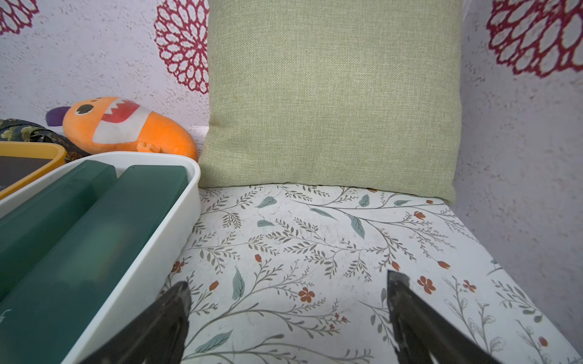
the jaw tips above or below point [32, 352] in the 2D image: above
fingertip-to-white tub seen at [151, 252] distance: 12.8 cm
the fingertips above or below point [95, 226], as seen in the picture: below
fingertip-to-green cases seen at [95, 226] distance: 20.9 cm
